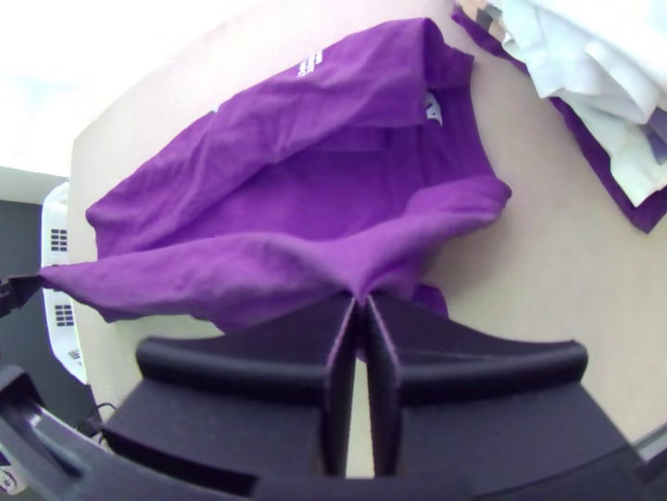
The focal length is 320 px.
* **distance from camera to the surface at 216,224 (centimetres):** 32
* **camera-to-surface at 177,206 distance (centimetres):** 35
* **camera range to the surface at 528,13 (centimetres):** 13
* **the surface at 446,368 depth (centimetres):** 4
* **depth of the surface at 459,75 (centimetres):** 23
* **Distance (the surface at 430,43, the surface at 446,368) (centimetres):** 24
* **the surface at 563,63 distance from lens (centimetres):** 13
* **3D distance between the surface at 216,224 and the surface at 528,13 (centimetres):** 33
